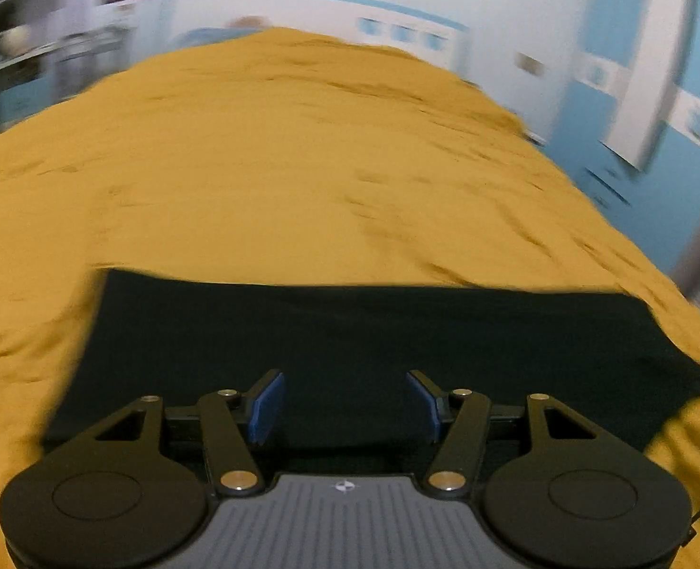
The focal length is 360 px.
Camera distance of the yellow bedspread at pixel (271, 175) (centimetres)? 46.9 cm
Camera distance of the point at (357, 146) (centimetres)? 63.1 cm
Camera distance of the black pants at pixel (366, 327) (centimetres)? 28.1 cm
